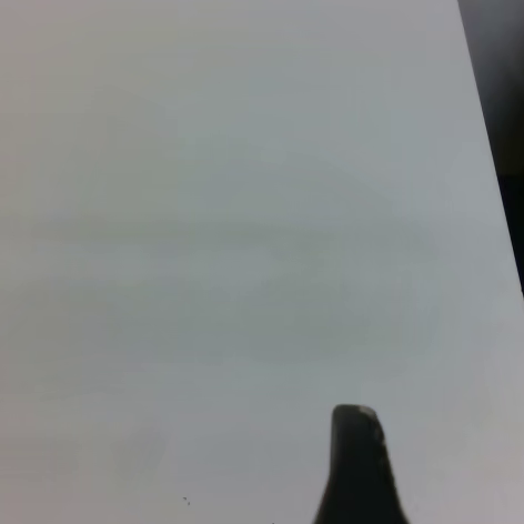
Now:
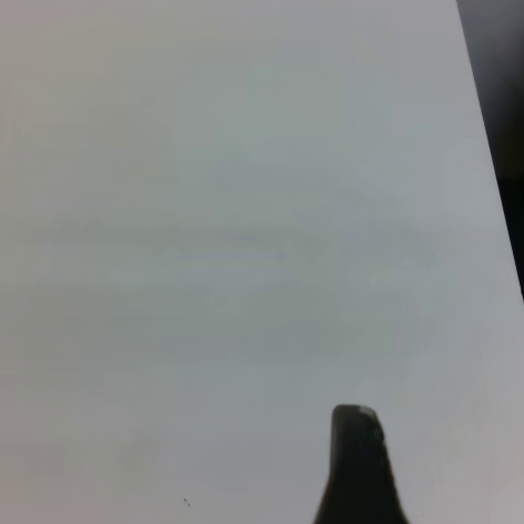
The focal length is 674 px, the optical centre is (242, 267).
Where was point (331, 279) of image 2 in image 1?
[331, 277]
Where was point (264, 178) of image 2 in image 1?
[264, 175]
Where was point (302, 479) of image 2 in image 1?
[302, 477]
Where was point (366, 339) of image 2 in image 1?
[366, 337]
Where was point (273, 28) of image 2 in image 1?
[273, 25]
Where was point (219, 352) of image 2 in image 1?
[218, 350]
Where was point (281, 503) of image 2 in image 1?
[281, 501]
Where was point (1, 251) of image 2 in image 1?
[0, 249]
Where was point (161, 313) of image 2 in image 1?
[160, 311]
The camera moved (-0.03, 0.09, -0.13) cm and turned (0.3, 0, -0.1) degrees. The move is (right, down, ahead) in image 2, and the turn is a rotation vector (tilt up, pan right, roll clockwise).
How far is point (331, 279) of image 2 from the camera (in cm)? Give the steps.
Same point in image 1: (331, 277)
Lens distortion: small
Corrected for the turn = (331, 277) rotated by (-0.3, 0, 0.1) degrees = (331, 281)
Parallax in y = 281 − 279 = 2 px, too small to triangulate
Estimated depth ≈ 53.0 cm
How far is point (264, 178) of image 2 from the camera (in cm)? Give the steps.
Same point in image 1: (264, 175)
Lens distortion: small
Corrected for the turn = (264, 175) rotated by (-0.3, 0, 0.1) degrees = (264, 179)
Parallax in y = 179 − 178 = 1 px, too small to triangulate
Estimated depth ≈ 57.5 cm
